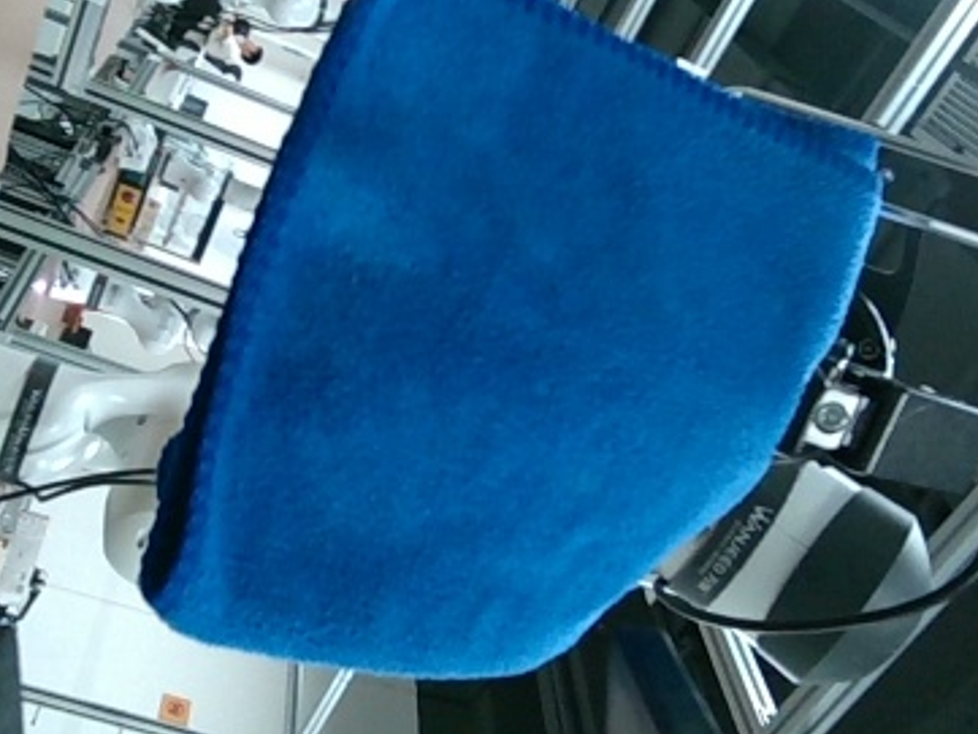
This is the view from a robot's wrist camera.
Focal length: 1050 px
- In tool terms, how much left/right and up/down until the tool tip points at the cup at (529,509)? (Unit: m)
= No cup visible.
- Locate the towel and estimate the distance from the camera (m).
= (510,339), 0.16 m
